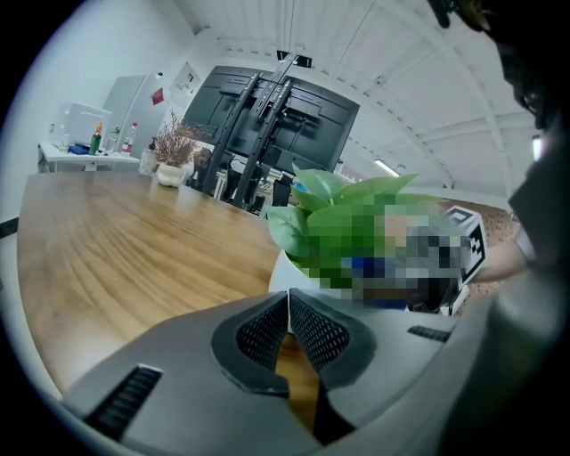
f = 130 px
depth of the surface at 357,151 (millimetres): 3366
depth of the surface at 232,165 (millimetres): 1571
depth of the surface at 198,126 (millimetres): 713
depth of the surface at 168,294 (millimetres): 107
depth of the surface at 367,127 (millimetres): 2315
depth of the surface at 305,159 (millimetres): 748
